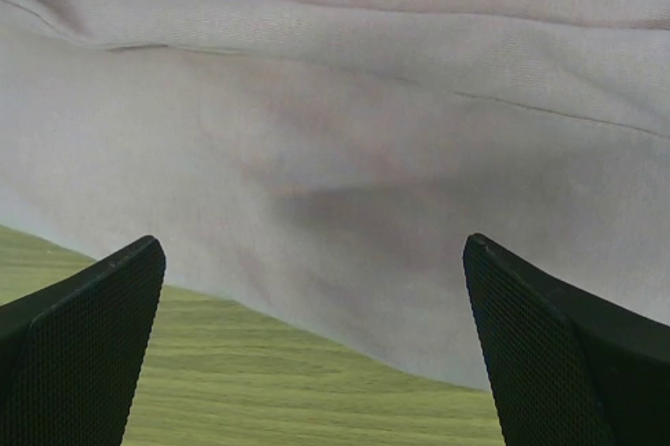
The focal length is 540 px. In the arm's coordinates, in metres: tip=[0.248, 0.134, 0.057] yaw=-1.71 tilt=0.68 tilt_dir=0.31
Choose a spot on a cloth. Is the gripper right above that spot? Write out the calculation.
Cloth: pixel (436, 43)
Where the gripper would land: (355, 201)
Error right in the image ~ 0.026 m
Error up in the image ~ 0.054 m
Image right, in the arm's axes = (cos(yaw), sin(yaw)) = (cos(-1.71), sin(-1.71)) = (-0.139, -0.990)
Image up, in the arm's axes = (-sin(yaw), cos(yaw)) = (0.990, -0.139)
Move = error right * image right + error up * image up = 0.026 * (-0.139, -0.990) + 0.054 * (0.990, -0.139) = (0.050, -0.033) m
New position = tip + move = (0.248, 0.134) + (0.050, -0.033) = (0.298, 0.101) m
Length of the move = sqrt(0.050**2 + (-0.033)**2) = 0.060 m
Lined up (within 0.02 m)? 0.060 >= 0.02, so no
